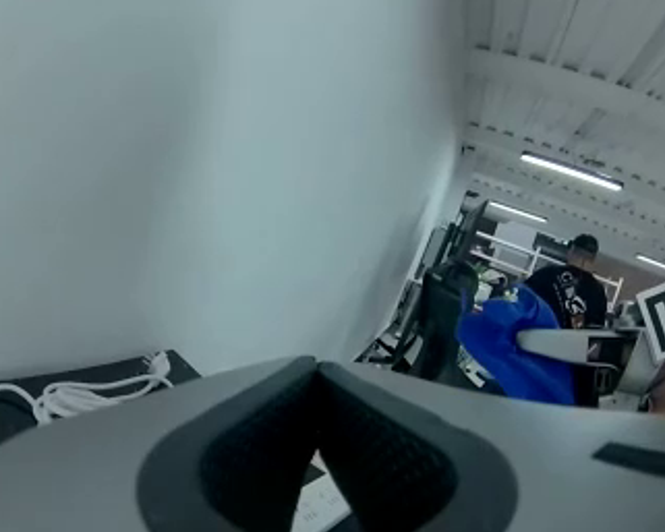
Question: depth from camera for the point at column 309, row 220
Report lengths in m.
Answer: 1.31

Question: How far does the point at column 309, row 220 sit from the point at column 313, row 208 (m)?
Answer: 0.06

Question: Of the point at column 50, row 135 and the point at column 564, row 193, which has the smaller depth?
Answer: point at column 50, row 135

